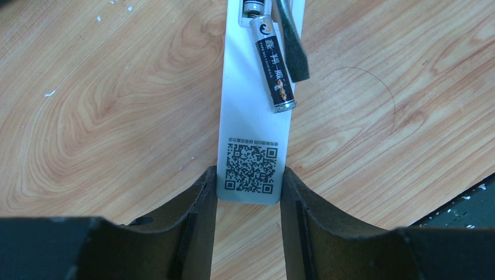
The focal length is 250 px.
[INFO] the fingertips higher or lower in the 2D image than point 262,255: higher
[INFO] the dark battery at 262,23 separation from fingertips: 80 mm
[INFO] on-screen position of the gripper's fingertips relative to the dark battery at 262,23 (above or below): below
